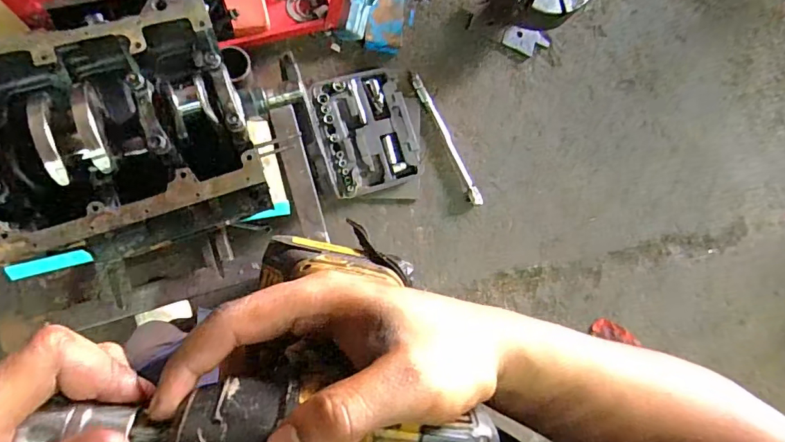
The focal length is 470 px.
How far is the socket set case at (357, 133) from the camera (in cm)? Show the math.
Edge pixels: (348, 74), (382, 190)
Physical size: about 33.3 cm
Size in pixels = sqrt((382 - 348)^2 + (190 - 74)^2) = 121 px
Distance = focal length * physical size / size in pixels = 470 * 33.3 / 121 = 129.3 cm
